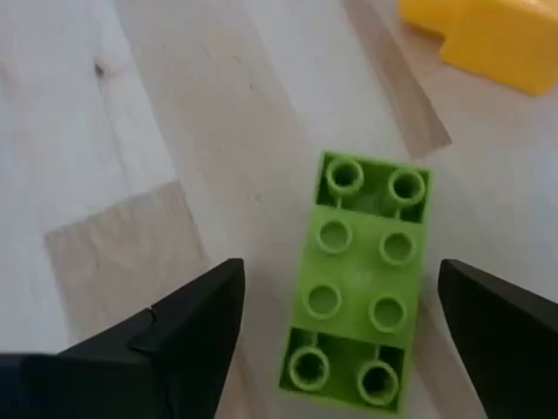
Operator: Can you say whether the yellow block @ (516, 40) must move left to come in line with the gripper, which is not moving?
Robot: yes
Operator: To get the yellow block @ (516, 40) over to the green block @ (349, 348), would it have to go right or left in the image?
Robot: left
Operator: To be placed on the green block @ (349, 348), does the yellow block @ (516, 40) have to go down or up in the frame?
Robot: down
